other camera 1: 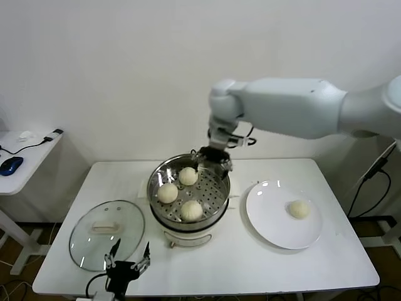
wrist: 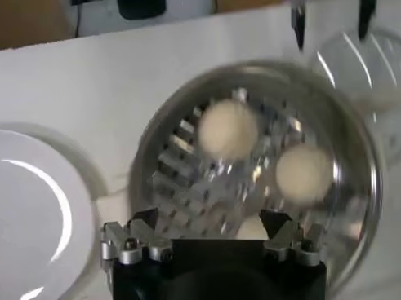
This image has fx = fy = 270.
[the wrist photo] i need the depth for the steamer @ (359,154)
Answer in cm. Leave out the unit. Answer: 32.4
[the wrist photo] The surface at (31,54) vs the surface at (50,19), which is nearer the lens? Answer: surface at (31,54)
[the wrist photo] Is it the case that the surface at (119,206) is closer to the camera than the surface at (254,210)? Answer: no
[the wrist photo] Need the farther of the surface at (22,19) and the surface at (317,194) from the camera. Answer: surface at (22,19)
